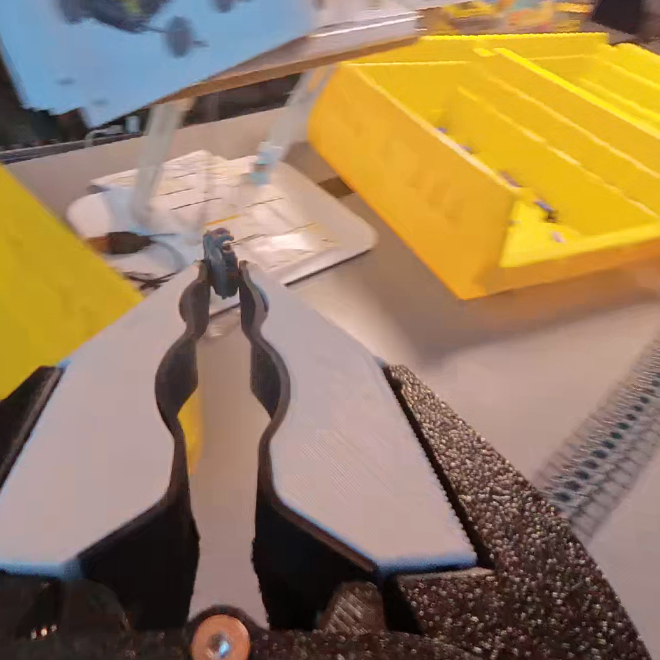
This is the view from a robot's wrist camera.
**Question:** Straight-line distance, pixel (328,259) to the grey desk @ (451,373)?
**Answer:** approximately 12.9 centimetres

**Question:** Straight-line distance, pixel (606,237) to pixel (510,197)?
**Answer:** approximately 13.5 centimetres

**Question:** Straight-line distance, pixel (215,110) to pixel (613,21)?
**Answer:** approximately 146.5 centimetres

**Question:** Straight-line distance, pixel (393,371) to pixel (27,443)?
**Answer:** approximately 6.5 centimetres

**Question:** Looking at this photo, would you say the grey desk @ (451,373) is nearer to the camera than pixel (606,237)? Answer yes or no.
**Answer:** yes

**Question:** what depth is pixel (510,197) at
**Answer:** approximately 35.8 centimetres

